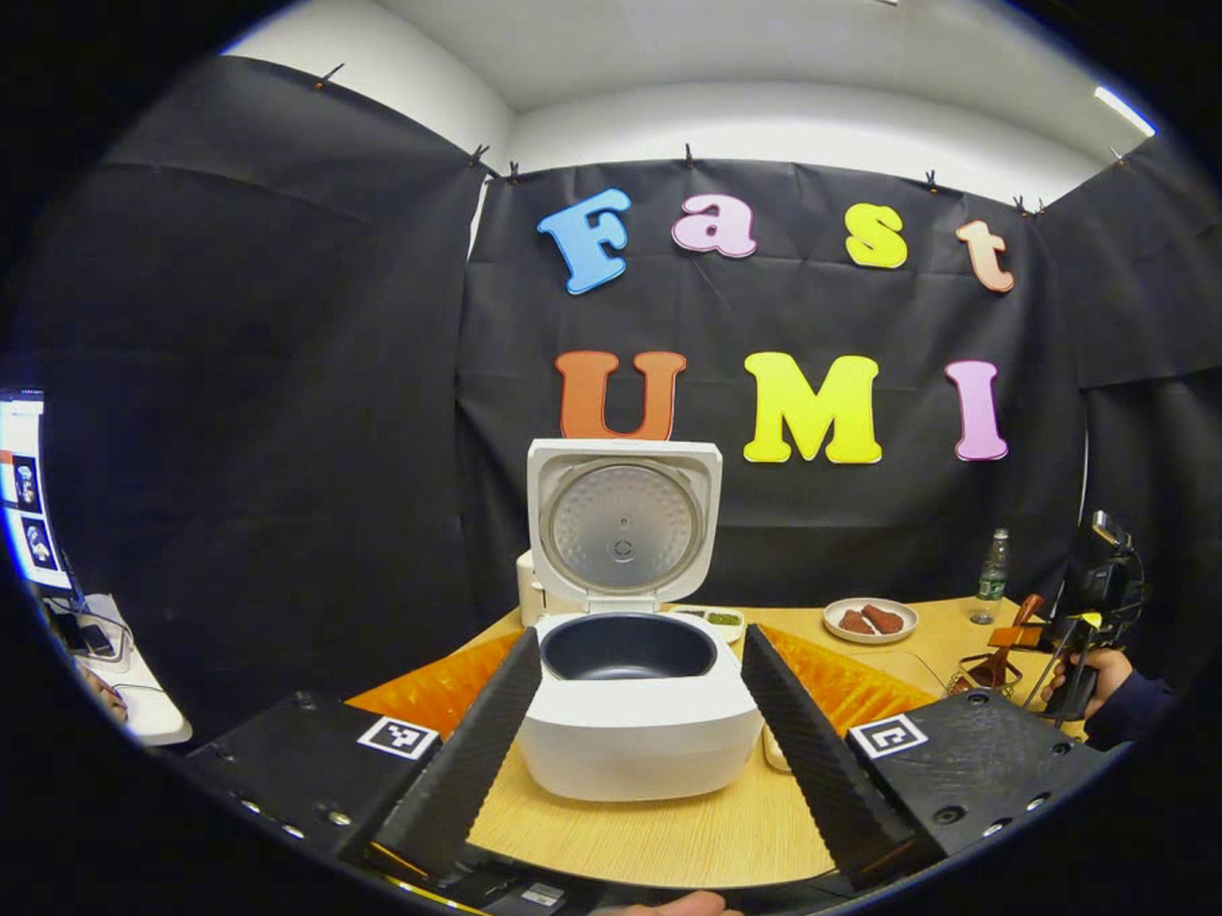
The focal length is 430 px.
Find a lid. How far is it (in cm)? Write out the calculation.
Location: (619, 492)
Edges: (528, 525), (716, 525)
Size in pixels = 716 − 528 = 188 px
True size ≈ 22.1 cm
Depth = focal length × true size / size in pixels = 430 × 22.1 / 188 = 50.5 cm
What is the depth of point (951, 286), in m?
0.892
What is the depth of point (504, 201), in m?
1.033
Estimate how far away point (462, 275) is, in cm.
97.4
